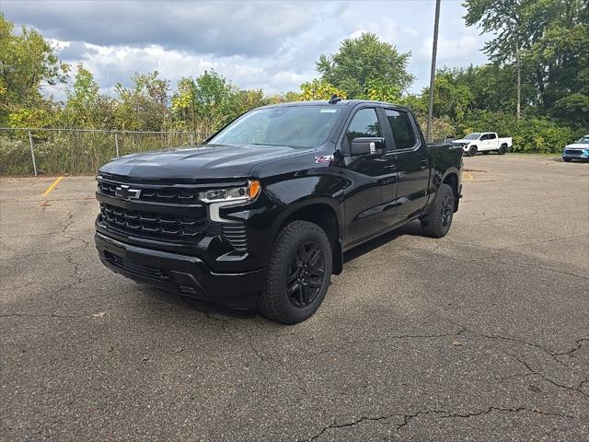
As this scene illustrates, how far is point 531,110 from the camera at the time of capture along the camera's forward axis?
44.1 metres

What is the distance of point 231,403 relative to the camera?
8.29ft

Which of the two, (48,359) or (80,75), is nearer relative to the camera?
(48,359)

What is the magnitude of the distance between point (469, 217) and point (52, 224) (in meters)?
7.60

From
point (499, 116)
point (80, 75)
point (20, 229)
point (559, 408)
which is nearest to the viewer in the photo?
point (559, 408)

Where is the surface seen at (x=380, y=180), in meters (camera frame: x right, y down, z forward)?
(0.88, -0.42, 4.36)

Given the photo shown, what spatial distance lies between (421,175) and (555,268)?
1.90 metres

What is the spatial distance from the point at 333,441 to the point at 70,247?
16.1 feet

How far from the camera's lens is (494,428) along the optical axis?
2318 mm

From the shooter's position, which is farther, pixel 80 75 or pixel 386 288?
pixel 80 75

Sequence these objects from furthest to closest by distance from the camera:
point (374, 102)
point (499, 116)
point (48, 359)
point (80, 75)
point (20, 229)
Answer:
point (499, 116)
point (80, 75)
point (20, 229)
point (374, 102)
point (48, 359)

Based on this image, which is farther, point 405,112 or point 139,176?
point 405,112

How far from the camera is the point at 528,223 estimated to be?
767 cm

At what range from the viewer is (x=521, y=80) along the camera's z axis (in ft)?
150

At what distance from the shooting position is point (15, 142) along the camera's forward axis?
14148 millimetres

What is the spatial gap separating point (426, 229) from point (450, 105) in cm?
4021

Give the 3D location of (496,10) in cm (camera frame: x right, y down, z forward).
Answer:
(2238, -2329, 4731)

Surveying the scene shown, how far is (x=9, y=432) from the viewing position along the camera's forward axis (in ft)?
7.42

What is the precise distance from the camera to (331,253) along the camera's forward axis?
3.74 metres

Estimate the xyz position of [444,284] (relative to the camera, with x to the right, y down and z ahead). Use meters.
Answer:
(1.57, 0.67, 4.46)

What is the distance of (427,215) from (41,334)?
4.82 metres

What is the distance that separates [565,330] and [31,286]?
493cm

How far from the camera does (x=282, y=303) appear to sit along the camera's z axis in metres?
3.25
